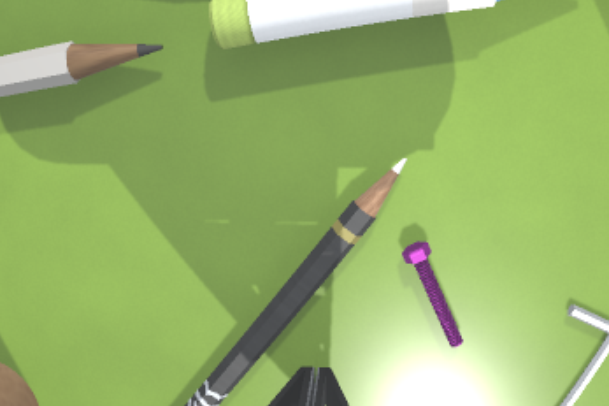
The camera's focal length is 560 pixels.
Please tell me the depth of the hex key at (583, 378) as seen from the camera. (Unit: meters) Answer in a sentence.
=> Seen from the camera, the hex key at (583, 378) lies at a depth of 0.148 m.
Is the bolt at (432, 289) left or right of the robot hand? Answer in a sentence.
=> The bolt at (432, 289) is positioned to the gripper's right.
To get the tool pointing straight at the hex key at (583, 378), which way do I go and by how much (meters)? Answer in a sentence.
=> In the plane normal to the approach direction, the tool must move to align with the hex key at (583, 378) by 0.078 m right and 0.003 m down.
